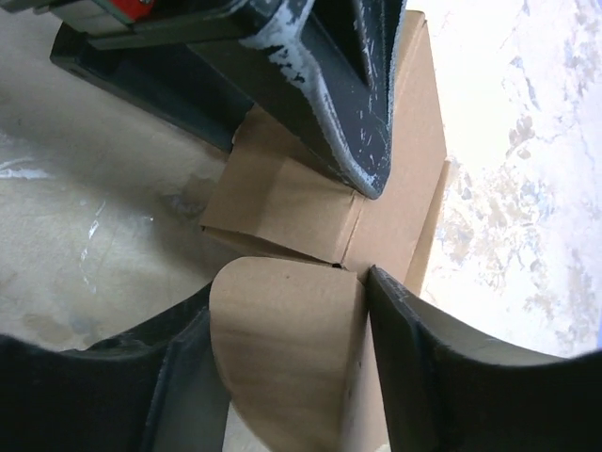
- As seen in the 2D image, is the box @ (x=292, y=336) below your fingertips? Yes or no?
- Yes
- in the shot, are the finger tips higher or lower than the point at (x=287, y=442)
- Higher
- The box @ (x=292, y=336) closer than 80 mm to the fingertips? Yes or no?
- Yes
